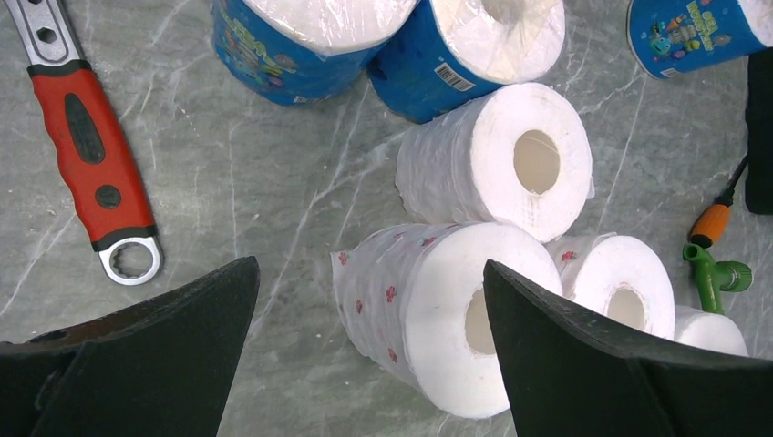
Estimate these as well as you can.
Trimming one side off the image so that the wrench at 97,166 is cut out, which side goes, the left or right?
left
If this photo were rotated 90 degrees counterclockwise, would the wrench at 97,166 end up above or below the white paper roll at 409,277?
below
